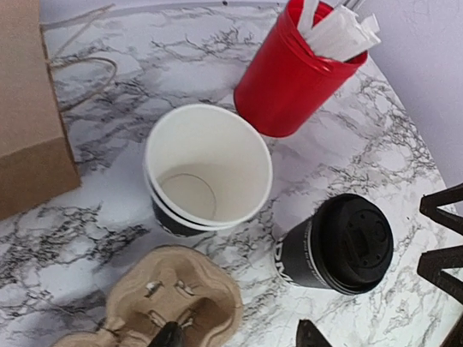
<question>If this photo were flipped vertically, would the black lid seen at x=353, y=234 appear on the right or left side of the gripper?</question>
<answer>Right.</answer>
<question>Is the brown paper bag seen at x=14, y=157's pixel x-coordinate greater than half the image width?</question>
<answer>No.</answer>
